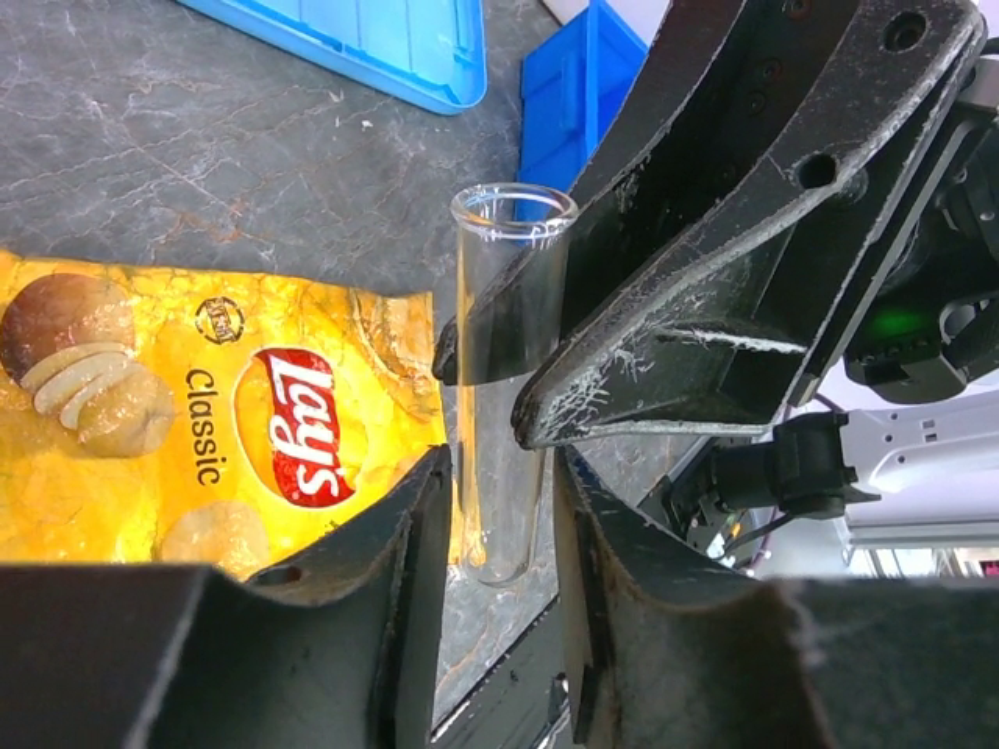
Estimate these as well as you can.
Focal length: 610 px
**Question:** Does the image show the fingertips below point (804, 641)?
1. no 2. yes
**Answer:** 1

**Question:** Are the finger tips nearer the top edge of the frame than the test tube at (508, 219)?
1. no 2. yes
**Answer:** 1

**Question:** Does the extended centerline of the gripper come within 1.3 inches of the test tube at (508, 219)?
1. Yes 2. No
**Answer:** 2

